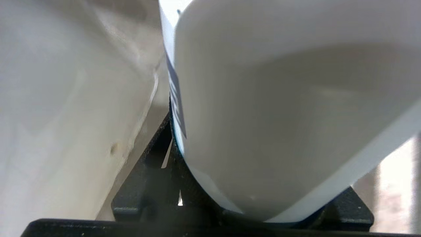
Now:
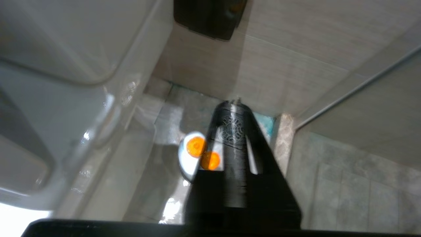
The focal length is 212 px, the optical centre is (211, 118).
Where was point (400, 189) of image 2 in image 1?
out of view
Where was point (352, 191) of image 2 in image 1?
out of view
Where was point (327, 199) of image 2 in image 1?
out of view
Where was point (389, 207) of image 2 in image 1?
out of view
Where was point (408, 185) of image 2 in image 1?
out of view
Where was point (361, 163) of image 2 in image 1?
out of view
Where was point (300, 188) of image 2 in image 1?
out of view
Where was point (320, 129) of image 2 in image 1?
out of view
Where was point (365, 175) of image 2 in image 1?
out of view
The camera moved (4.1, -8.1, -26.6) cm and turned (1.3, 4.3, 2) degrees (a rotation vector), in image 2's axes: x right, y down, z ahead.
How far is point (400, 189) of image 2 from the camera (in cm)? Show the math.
In image 1: out of view, so can't triangulate
Depth by eye ≈ 60.2 cm
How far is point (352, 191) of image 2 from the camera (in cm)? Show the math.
In image 1: out of view, so can't triangulate
Depth by eye ≈ 59.2 cm
